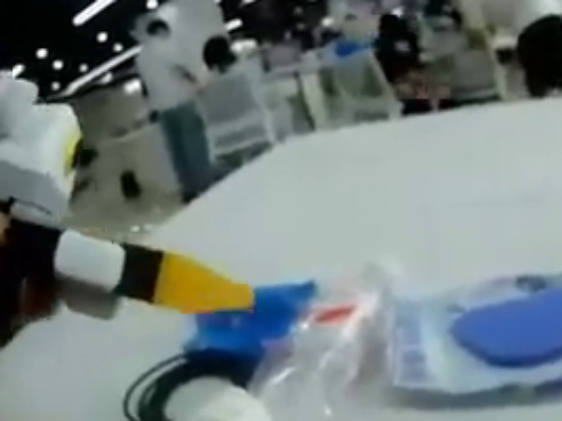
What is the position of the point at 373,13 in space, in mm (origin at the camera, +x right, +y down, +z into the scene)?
(673, -1515, 3134)

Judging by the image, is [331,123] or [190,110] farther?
[331,123]

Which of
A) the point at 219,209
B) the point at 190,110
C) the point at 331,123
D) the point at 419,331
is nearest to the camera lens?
the point at 419,331

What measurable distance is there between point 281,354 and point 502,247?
25.5 cm

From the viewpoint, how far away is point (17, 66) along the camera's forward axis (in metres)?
4.823

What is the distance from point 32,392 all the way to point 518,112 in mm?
1027

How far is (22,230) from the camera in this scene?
0.646ft

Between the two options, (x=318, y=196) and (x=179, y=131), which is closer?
(x=318, y=196)

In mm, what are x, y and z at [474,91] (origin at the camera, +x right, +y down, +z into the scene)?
(1302, -836, 2782)

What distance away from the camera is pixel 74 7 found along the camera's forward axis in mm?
4531

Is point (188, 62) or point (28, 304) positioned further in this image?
point (188, 62)

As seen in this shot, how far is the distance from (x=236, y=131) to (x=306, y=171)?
2.052 meters

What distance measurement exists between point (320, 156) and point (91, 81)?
502.3cm

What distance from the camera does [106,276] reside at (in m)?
0.199

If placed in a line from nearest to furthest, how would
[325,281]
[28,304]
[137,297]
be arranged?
1. [137,297]
2. [28,304]
3. [325,281]

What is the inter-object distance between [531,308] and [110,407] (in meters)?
0.377

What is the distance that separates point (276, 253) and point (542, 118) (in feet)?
2.037

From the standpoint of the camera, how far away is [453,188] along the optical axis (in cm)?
59.2

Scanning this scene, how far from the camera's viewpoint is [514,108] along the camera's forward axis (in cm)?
92.3

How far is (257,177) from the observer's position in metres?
0.992

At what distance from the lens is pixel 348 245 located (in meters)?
0.530

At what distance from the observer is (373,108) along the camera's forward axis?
8.931ft

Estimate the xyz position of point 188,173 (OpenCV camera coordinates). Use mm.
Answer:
(-778, -313, 3699)
